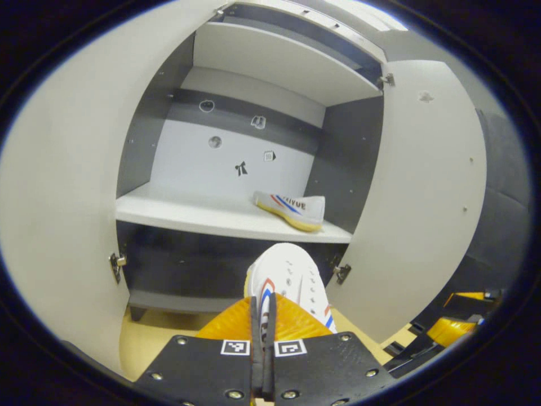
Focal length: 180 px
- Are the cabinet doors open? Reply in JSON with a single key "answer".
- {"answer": "yes"}
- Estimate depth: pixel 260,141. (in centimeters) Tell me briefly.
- 52.8 centimetres or so.
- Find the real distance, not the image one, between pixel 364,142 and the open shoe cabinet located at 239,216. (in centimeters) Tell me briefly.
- 41.0 centimetres or so.
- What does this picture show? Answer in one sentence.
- It shows a gripper holding a white shoe in front of an open cabinet that has another shoe on its shelf.
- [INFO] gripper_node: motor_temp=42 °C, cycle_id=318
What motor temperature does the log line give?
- The log line gives a motor temperature of 42 °C.
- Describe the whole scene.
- A gripper holds a white shoe in front of an open cabinet with pale doors and a grey and white interior. Another white shoe with a yellowish sole lies on a shelf inside. The view is through a round, wide-angle lens with dark edges.
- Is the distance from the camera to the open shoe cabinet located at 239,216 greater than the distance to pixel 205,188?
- No
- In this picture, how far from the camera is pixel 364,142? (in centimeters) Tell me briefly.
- Somewhere near 43.9 centimetres.
